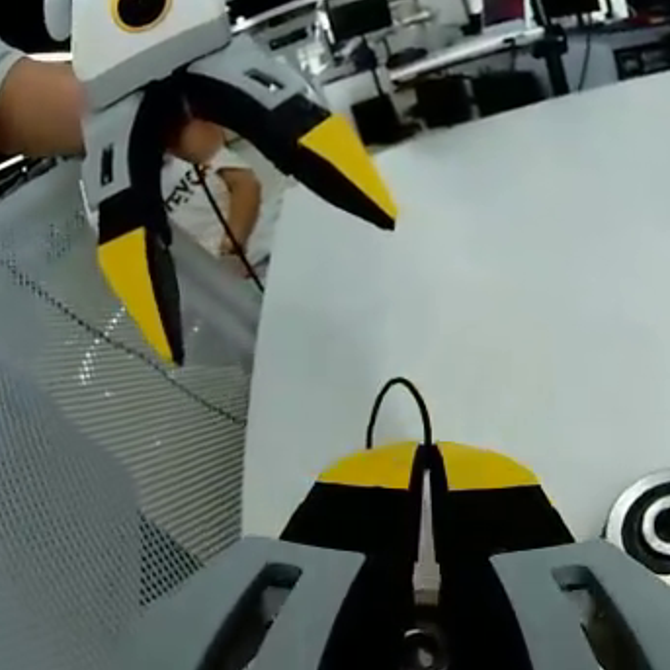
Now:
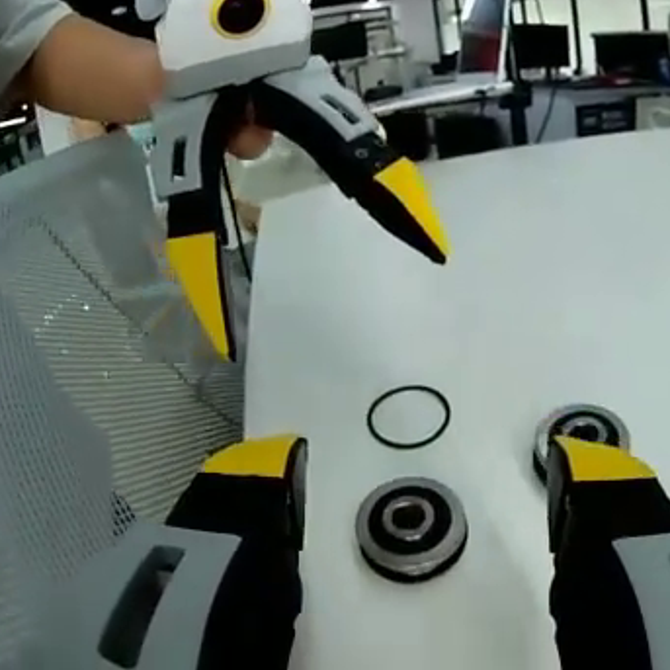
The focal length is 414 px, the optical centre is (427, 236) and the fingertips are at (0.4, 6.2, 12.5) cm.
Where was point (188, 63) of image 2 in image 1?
[102, 69]
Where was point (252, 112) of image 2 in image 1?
[187, 105]
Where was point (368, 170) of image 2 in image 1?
[293, 137]
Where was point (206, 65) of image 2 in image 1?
[120, 67]
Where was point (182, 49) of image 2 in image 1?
[93, 57]
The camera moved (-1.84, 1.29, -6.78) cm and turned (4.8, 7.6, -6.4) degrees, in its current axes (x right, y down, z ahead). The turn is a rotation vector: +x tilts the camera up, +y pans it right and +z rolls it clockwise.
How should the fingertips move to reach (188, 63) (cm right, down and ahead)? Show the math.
Match in image 1: (102, 69)
Lens distortion: too large to triangulate
Depth by eye ~ 15.6 cm
Right of the camera ~ -11.0 cm
Down from the camera ~ -8.0 cm
Offset = (right, down, depth) - fingertips = (-11.0, -8.0, 15.6) - (0.4, 6.2, 12.5) = (-11.4, -14.2, 3.1) cm
Between the fingers? no
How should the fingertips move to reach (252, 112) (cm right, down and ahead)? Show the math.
Match in image 1: (187, 105)
Lens distortion: too large to triangulate
Depth by eye ~ 20.7 cm
Right of the camera ~ -9.6 cm
Down from the camera ~ -6.8 cm
Offset = (right, down, depth) - fingertips = (-9.6, -6.8, 20.7) - (0.4, 6.2, 12.5) = (-10.0, -13.0, 8.2) cm
Between the fingers? no
